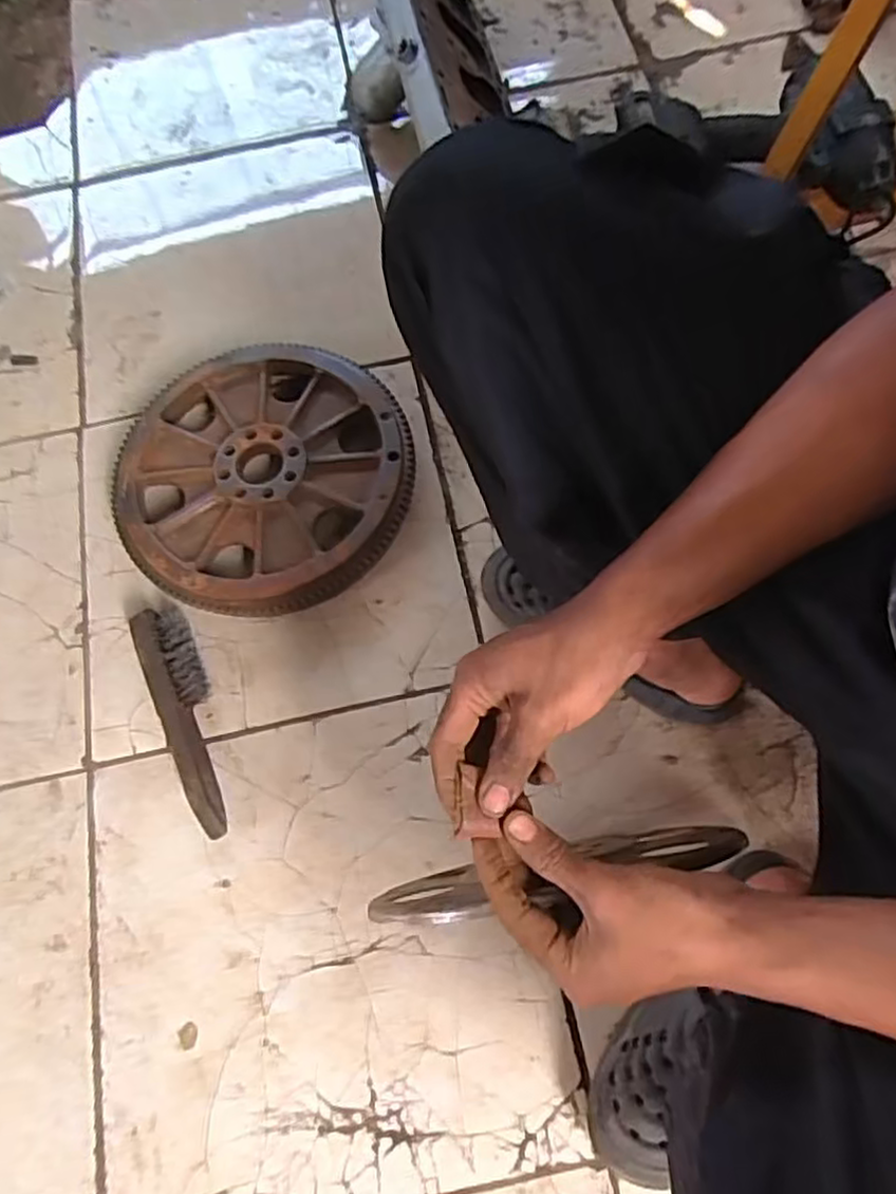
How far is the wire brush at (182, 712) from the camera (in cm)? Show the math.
Edge pixels: (146, 607), (223, 837)
True span across the line of sight ≈ 24.1 cm
Span in the image = √((223 − 146)² + (837 − 607)²) = 243 px
Focal length ≈ 730 px
Depth = focal length × true span / span in the image = 730 × 24.1 / 243 = 72.4 cm
